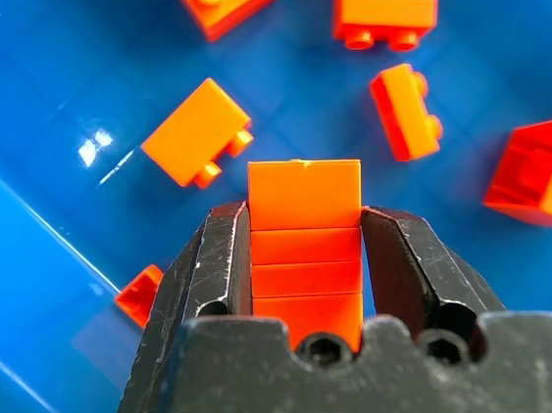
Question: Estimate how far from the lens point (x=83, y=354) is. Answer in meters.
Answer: Roughly 0.126 m.

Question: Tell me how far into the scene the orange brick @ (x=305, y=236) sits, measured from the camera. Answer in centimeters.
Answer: About 10.6 cm.

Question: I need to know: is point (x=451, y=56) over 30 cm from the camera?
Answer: No.

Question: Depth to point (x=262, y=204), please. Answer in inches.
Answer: It's roughly 4.2 in from the lens.

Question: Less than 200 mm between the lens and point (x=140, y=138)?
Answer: Yes.

